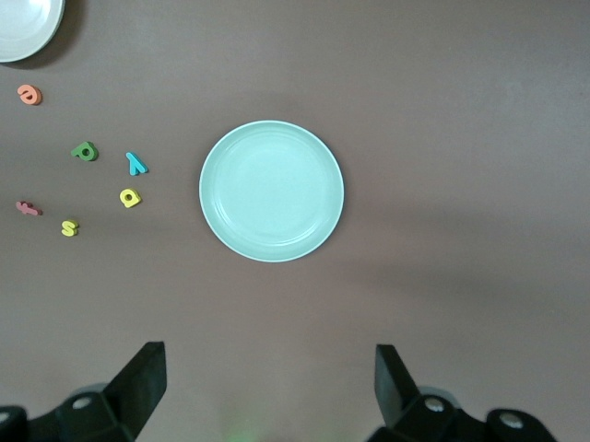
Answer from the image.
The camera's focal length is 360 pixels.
Operator: At which pixel can you see the green plate, and how far away, in m?
Robot: (x=272, y=191), 0.511 meters
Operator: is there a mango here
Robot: no
